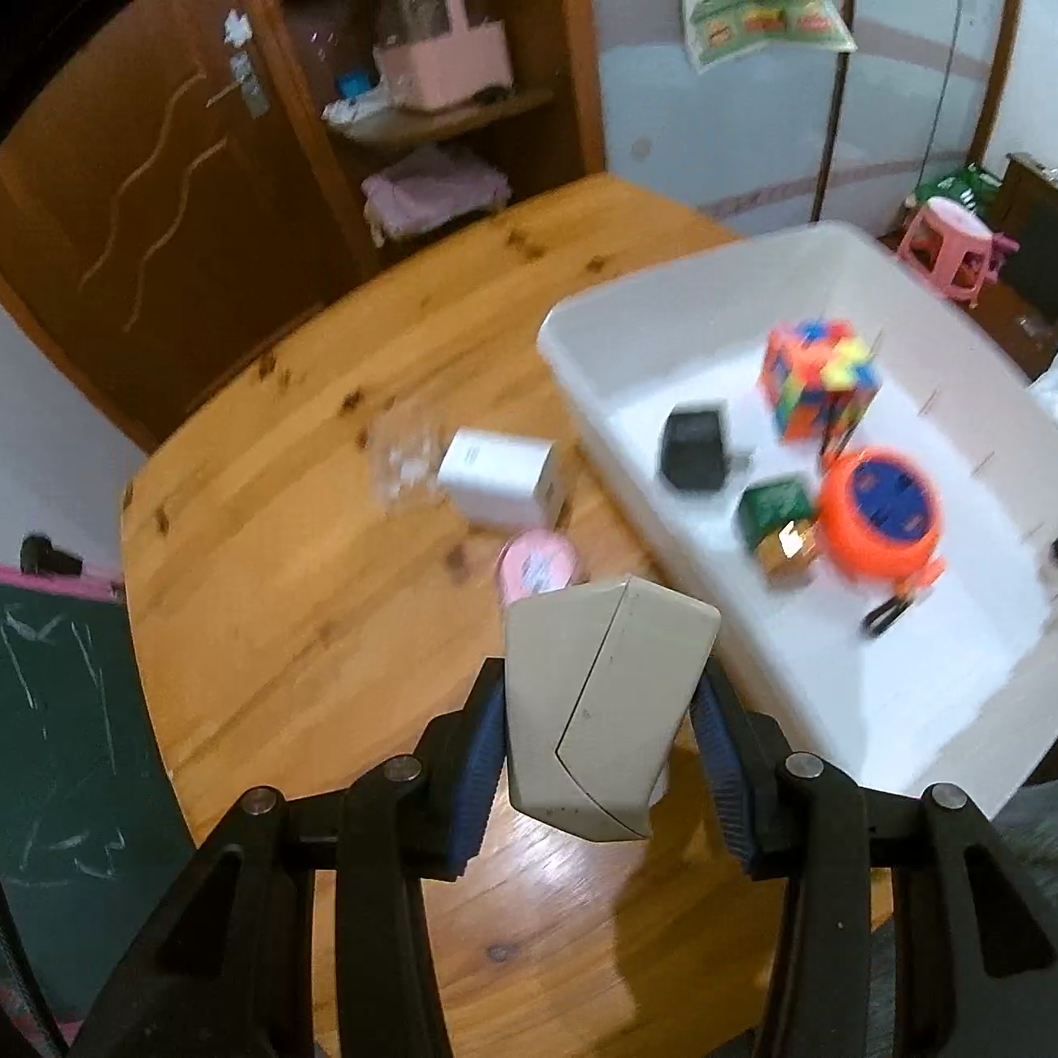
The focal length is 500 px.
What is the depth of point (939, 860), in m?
0.048
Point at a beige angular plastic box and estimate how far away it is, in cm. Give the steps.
Position in the image: (605, 700)
Edges: (504, 672), (678, 731)
Apparent span = sqrt((678 - 504)^2 + (731 - 672)^2) = 184 px
Real span ≈ 3.8 cm
Depth = focal length * real span / apparent span = 500 * 3.8 / 184 = 10.3 cm
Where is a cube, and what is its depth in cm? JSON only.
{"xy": [822, 379], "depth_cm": 25.2}
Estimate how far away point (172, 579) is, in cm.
30.0
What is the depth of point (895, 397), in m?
0.311
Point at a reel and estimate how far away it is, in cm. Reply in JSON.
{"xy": [881, 513], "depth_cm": 23.9}
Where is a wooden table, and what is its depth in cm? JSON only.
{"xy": [289, 619], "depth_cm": 28.0}
